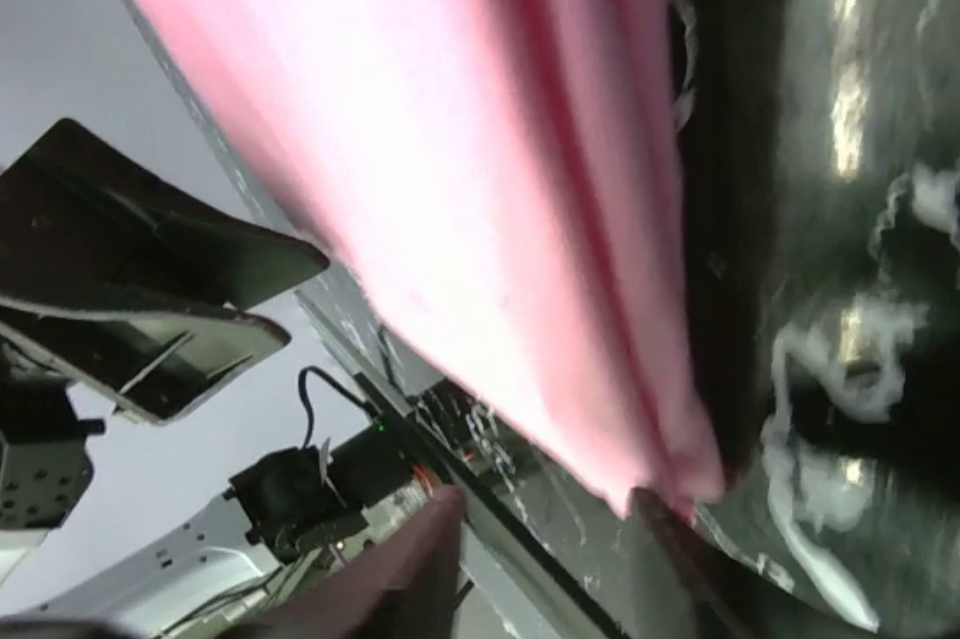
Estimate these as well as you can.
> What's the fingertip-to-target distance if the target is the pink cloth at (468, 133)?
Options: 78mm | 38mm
78mm
